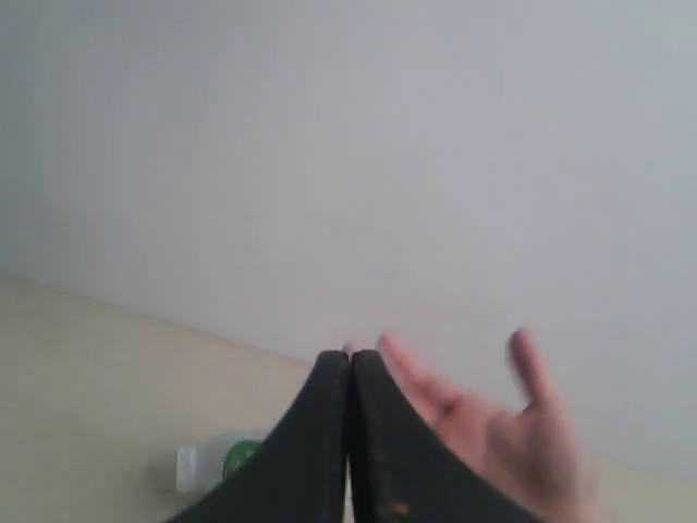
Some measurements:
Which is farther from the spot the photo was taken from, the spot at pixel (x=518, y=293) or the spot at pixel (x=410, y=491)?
the spot at pixel (x=518, y=293)

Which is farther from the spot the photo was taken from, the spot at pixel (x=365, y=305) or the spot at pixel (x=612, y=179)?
the spot at pixel (x=365, y=305)

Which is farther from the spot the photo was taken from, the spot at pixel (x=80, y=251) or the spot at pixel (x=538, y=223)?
the spot at pixel (x=80, y=251)

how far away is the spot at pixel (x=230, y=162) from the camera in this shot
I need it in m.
0.755 metres

